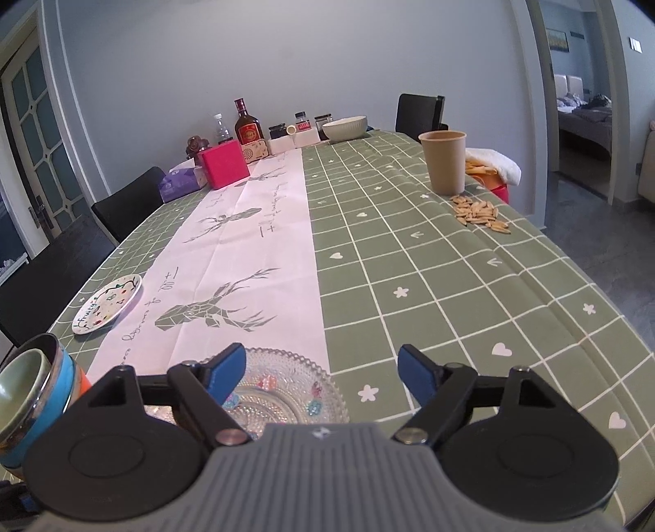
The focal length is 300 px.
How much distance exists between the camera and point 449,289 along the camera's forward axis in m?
0.260

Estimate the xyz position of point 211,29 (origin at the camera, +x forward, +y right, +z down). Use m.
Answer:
(0.857, -0.437, -0.974)

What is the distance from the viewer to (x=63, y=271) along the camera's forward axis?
51.8 cm

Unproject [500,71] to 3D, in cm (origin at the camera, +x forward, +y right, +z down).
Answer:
(96.5, 79.1, -91.7)

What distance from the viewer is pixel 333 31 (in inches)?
35.59

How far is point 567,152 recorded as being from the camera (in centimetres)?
236.0

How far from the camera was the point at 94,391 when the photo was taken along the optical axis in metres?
0.065

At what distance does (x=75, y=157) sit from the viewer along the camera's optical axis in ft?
3.461

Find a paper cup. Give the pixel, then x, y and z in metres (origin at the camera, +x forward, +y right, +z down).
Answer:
(443, 165), at (0.405, 0.177, -0.163)

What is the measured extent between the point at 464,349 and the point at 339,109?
1127 mm

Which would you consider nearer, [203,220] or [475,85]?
[203,220]

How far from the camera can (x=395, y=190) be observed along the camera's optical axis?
48.1 centimetres

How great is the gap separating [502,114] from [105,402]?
60.96 inches

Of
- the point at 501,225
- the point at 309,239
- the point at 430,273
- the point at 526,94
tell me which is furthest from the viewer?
the point at 526,94

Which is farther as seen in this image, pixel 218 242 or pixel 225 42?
pixel 225 42

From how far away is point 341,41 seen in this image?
0.927 metres

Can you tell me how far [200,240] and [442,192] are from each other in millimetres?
417

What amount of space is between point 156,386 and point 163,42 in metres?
1.398
